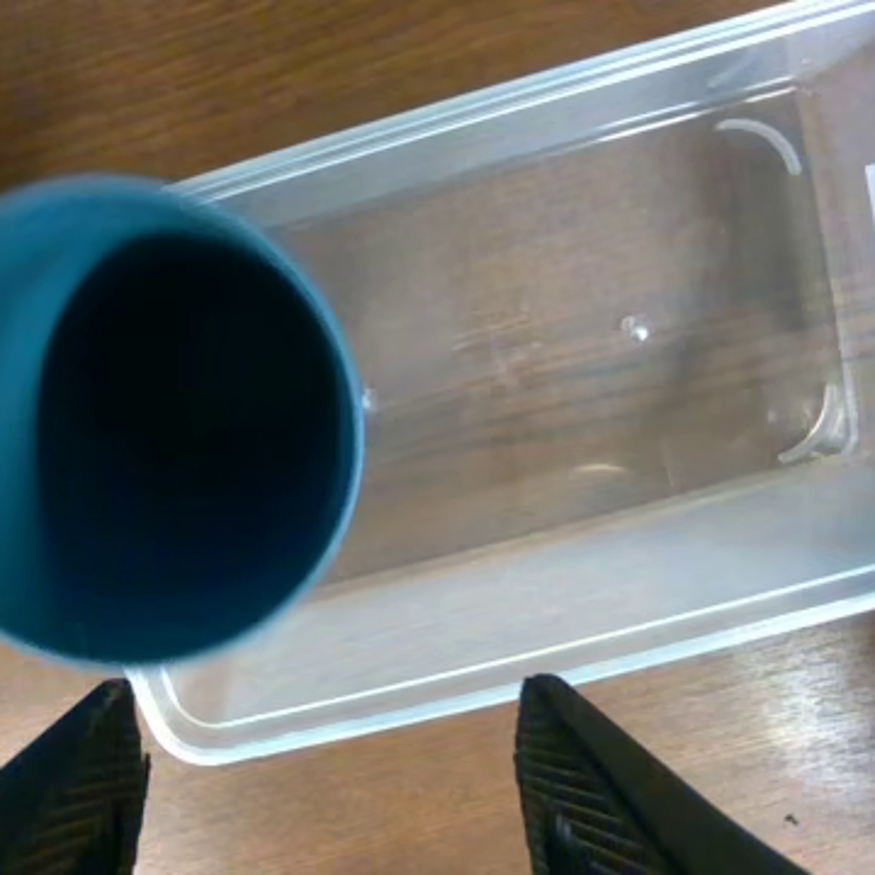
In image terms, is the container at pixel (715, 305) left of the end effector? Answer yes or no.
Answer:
No
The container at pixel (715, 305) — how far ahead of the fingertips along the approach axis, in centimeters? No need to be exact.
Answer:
Approximately 25 cm
